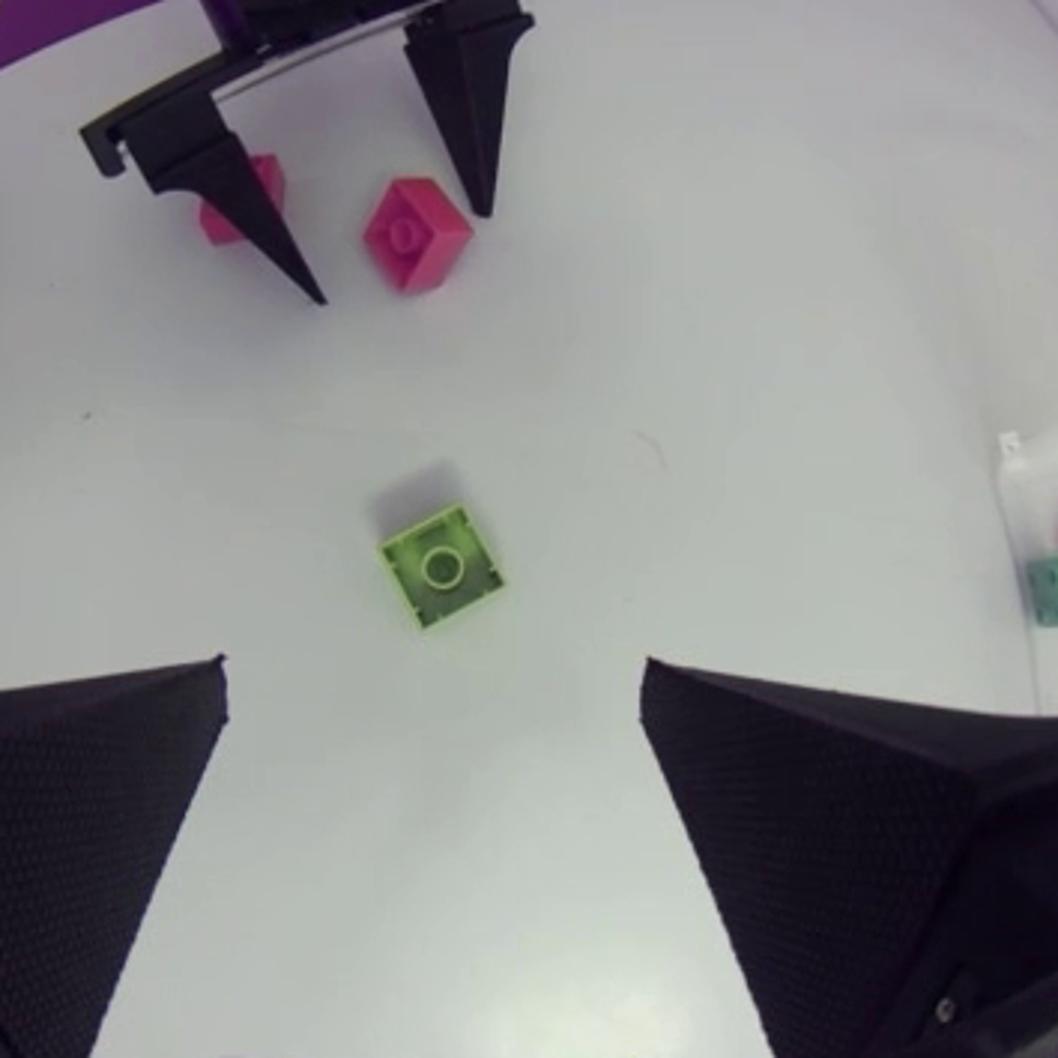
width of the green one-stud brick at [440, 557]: 0.03m.
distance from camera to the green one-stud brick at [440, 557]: 0.22m.
